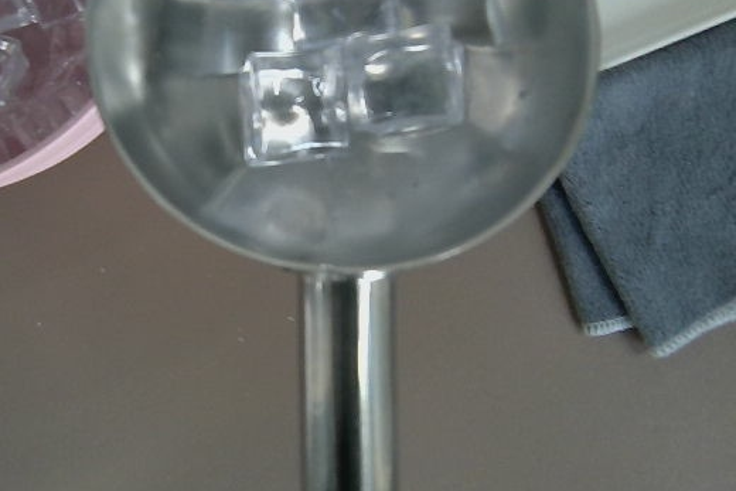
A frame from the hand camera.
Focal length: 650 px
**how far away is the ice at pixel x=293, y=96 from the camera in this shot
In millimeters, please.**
142 millimeters

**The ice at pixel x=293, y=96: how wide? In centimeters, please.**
2.3 centimeters

